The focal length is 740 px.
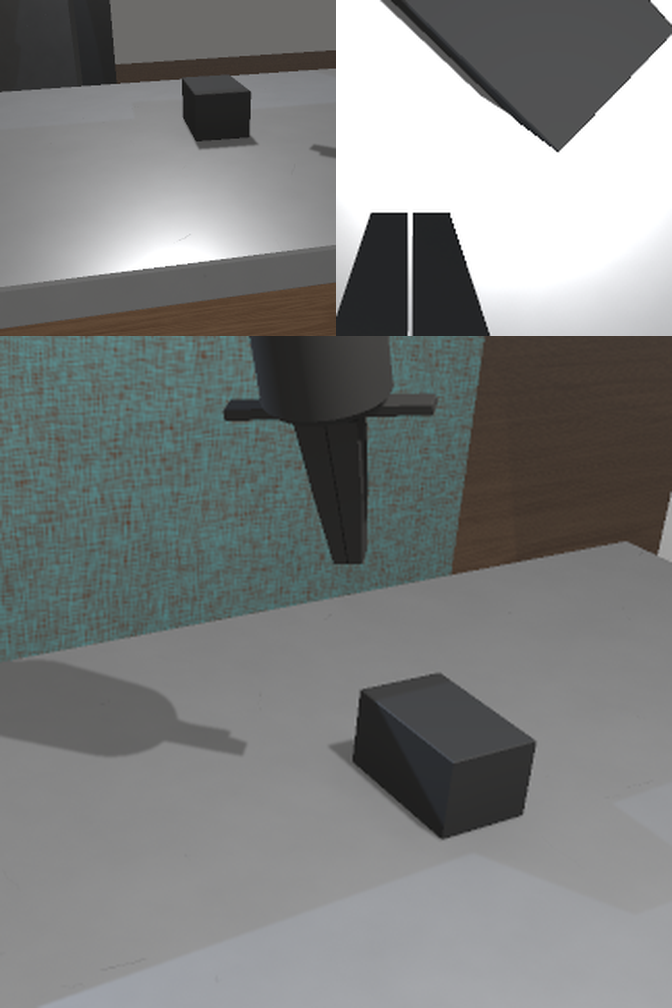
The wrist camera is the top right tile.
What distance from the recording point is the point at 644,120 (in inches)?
12.97

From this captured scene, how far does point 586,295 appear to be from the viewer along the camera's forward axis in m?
0.347

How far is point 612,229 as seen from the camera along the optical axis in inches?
13.42

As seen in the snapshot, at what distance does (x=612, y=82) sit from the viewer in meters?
0.263

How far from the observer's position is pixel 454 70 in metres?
0.297

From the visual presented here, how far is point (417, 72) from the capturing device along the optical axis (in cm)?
29.3

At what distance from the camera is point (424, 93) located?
0.297 metres
